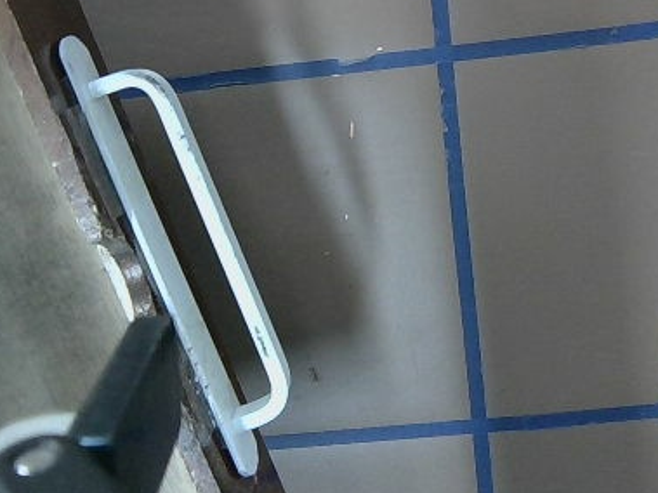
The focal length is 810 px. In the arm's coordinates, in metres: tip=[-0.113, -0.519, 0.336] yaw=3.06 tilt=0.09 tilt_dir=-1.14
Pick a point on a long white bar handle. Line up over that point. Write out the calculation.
Long white bar handle: pixel (235, 417)
Going straight down, the gripper lands at: (419, 128)
Gap right in the image ≈ -0.082 m
Gap up in the image ≈ -0.111 m
Image right, in the arm's axes = (cos(yaw), sin(yaw)) = (cos(3.06), sin(3.06)) = (-0.997, 0.082)
Image up, in the arm's axes = (-sin(yaw), cos(yaw)) = (-0.082, -0.997)
Move = gap right * image right + gap up * image up = -0.082 * (-0.997, 0.082) + (-0.111) * (-0.082, -0.997) = (0.091, 0.104) m
New position = tip + move = (-0.113, -0.519) + (0.091, 0.104) = (-0.022, -0.415) m
Distance to move = sqrt(0.091^2 + 0.104^2) = 0.138 m
Lined up before the move (within 0.02 m)? 0.138 >= 0.02, so no
